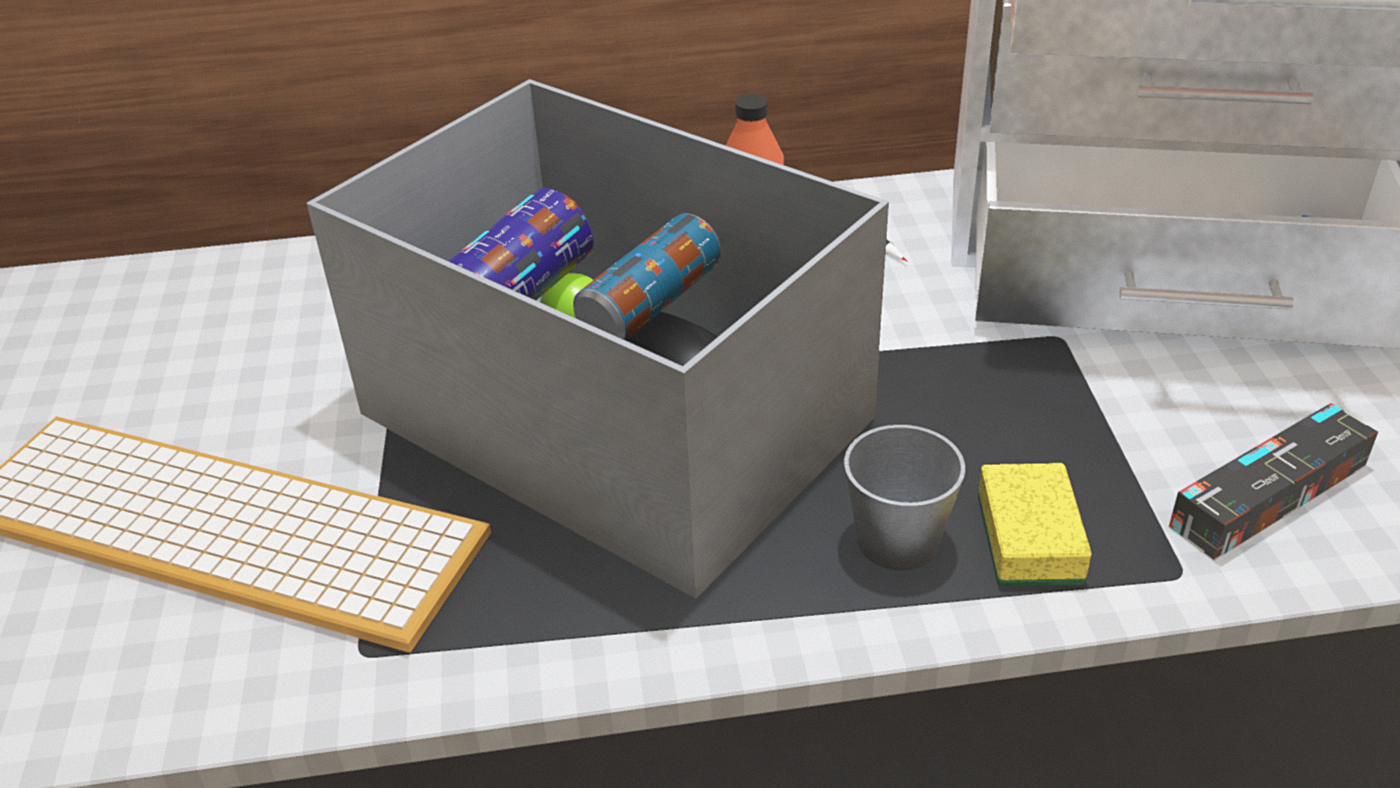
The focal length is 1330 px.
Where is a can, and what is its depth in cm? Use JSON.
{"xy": [649, 277], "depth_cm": 104.4}
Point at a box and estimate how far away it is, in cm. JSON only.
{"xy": [1271, 480], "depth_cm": 103.7}
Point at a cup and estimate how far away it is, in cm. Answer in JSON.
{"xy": [905, 479], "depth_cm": 105.5}
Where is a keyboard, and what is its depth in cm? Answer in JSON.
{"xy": [237, 531], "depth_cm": 106.1}
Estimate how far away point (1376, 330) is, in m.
1.19
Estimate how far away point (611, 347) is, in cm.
90.7
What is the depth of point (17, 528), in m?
1.08
